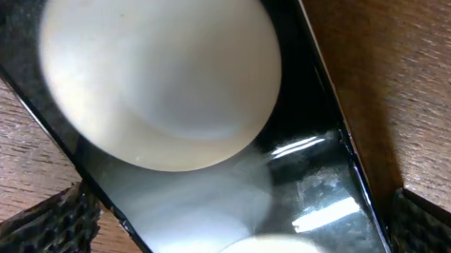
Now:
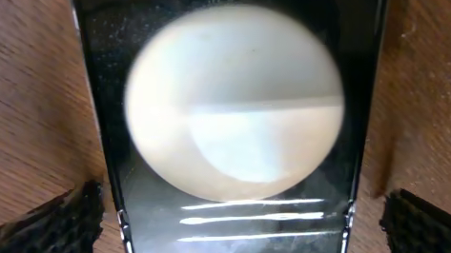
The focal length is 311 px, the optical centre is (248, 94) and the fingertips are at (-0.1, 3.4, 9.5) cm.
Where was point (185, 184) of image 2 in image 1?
[153, 162]
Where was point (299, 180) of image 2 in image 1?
[266, 117]
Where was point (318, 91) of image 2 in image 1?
[236, 15]
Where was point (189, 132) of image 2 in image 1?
[125, 106]
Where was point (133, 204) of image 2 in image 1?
[120, 197]
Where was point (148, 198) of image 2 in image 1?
[130, 188]
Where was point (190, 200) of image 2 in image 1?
[168, 177]
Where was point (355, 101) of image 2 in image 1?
[285, 14]
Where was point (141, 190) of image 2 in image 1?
[120, 183]
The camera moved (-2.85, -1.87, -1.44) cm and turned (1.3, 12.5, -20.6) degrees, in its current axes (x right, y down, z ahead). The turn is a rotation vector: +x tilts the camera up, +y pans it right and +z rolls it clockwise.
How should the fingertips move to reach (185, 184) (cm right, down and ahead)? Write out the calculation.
In image 1: (153, 162)
Lens distortion: small
Without the rotation = (153, 162) rotated by (-1.3, -12.5, 20.6) degrees = (51, 122)
Parallax in x = 51 - 185 = -134 px
Pixels from centre = 51 - 248 = -197 px
Depth = (focal length · move right - pixels from centre · move ahead) / parallax = (311 · (-2.85) - (-197) · (-1.44)) / (-134) = (-886.35 - 283.68) / (-134) = -1170.03 / (-134) = 8.7 cm
Right of the camera = (x - centre x) · depth / focal length = (185 - 248) · 8.7 / 311 = -1.8 cm
Down from the camera = (y - centre y) · depth / focal length = (184 - 94) · 8.7 / 311 = 2.5 cm
Offset = (right, down, depth) - fingertips = (-1.8, 2.5, 8.7) - (-0.1, 3.4, 9.5) = (-1.7, -0.9, -0.8) cm
If I closed now, would that point be between the fingertips? maybe
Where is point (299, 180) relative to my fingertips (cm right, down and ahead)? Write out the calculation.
In image 1: (266, 117)
Lens distortion: small
Without the rotation = (266, 117) rotated by (-1.3, -12.5, 20.6) degrees = (188, 117)
Parallax in x = 188 - 299 = -111 px
Pixels from centre = 188 - 248 = -60 px
Depth = (focal length · move right - pixels from centre · move ahead) / parallax = (311 · (-2.85) - (-60) · (-1.44)) / (-111) = (-886.35 - 86.4) / (-111) = -972.75 / (-111) = 8.8 cm
Right of the camera = (x - centre x) · depth / focal length = (299 - 248) · 8.8 / 311 = 1.4 cm
Down from the camera = (y - centre y) · depth / focal length = (180 - 94) · 8.8 / 311 = 2.4 cm
Offset = (right, down, depth) - fingertips = (1.4, 2.4, 8.8) - (-0.1, 3.4, 9.5) = (1.5, -1.0, -0.7) cm
If I closed now, would that point be between the fingertips? maybe
